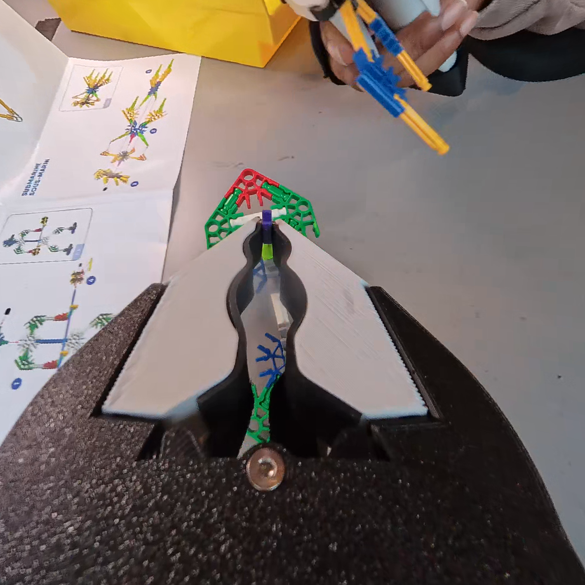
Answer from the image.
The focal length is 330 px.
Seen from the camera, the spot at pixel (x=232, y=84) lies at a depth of 290 mm.
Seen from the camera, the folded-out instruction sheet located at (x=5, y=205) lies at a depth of 252 mm.
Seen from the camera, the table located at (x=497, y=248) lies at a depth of 214 mm.
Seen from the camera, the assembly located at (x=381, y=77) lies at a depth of 94 mm.
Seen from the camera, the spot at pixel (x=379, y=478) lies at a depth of 55 mm.
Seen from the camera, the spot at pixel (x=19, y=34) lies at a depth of 268 mm.
